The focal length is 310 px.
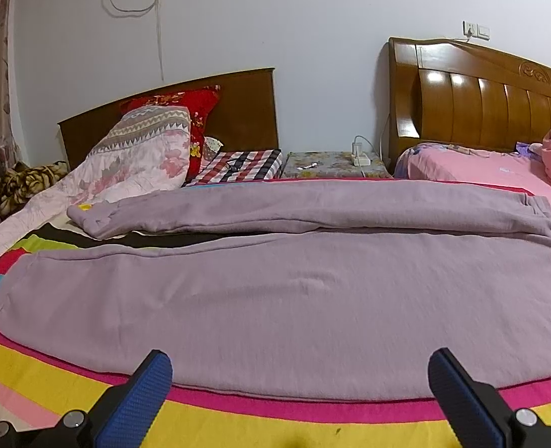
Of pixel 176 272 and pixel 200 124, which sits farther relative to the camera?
pixel 200 124

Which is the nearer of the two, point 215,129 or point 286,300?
point 286,300

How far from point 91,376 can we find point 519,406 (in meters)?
0.343

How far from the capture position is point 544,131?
1.243 metres

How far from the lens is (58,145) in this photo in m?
1.783

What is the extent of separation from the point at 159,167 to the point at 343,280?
1054 mm

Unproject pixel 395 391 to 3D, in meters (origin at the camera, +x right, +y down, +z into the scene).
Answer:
(0.080, 0.111, 0.176)

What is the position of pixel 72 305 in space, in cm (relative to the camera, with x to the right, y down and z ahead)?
(-23.5, 8.2, 29.2)

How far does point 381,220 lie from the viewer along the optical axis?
1.234 feet

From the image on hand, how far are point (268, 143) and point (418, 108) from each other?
2.660 feet

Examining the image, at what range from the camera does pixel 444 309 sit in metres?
0.238

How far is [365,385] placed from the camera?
18.5 cm

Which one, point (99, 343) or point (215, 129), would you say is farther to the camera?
point (215, 129)

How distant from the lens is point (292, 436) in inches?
6.28

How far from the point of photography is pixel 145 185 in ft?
3.533

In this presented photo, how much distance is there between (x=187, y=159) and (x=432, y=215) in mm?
1079

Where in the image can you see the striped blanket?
(303, 434)

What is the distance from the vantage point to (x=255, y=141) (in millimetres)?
1673
